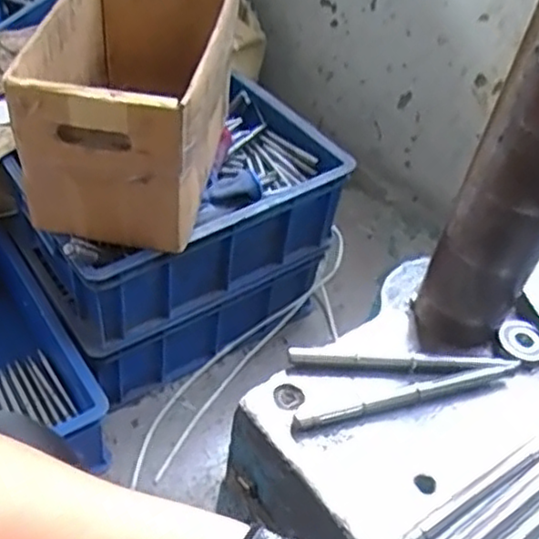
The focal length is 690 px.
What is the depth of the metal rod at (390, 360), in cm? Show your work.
Endpoints: (287, 354), (521, 363)
Actual size: about 16.7 cm
Apparent size = sqrt((521 - 287)^2 + (363 - 354)^2) = 234 px
Distance from the camera = focal length * actual size / apparent size = 690 * 16.7 / 234 = 49.2 cm
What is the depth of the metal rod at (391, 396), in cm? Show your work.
Endpoints: (291, 421), (517, 369)
Actual size: about 16.0 cm
Apparent size = sqrt((517 - 291)^2 + (421 - 369)^2) = 232 px
Distance from the camera = focal length * actual size / apparent size = 690 * 16.0 / 232 = 47.6 cm
